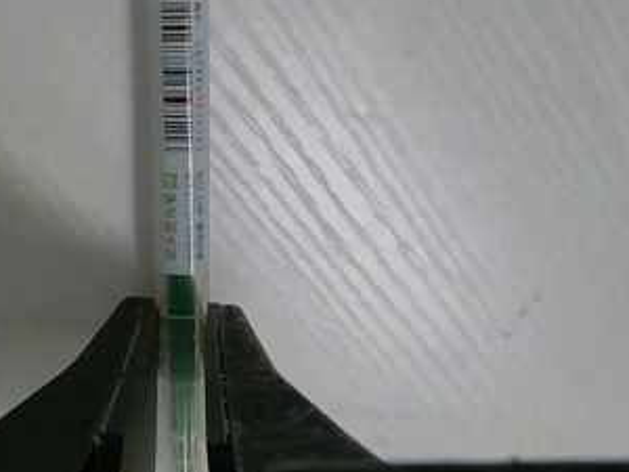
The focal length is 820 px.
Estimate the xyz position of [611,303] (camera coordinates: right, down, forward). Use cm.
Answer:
(6.6, 1.5, 19.3)

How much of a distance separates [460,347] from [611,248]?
0.134ft

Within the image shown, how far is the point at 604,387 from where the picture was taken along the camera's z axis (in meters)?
0.20

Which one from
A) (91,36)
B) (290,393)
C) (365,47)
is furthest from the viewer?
(365,47)

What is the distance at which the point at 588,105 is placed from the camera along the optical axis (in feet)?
0.58

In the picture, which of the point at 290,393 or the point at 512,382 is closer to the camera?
the point at 290,393

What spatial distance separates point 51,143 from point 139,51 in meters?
0.02

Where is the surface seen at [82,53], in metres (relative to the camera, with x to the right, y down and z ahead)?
(-0.039, -0.031, 0.134)

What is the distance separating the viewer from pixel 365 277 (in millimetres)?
167

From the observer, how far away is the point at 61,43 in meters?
0.13

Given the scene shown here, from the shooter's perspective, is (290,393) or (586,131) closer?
(290,393)

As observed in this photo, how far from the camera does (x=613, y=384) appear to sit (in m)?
0.20

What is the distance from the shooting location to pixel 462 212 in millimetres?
172

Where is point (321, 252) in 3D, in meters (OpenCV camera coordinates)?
(0.001, 0.003, 0.161)

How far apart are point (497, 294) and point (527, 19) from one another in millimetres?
57

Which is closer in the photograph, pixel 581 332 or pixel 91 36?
pixel 91 36

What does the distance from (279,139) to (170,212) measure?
0.02 meters

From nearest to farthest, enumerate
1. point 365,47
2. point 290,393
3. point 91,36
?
point 290,393, point 91,36, point 365,47

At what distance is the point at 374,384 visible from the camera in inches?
6.86

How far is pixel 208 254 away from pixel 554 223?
0.08 m

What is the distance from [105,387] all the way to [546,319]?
117 mm

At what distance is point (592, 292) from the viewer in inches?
7.49

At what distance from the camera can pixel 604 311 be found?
0.19 metres
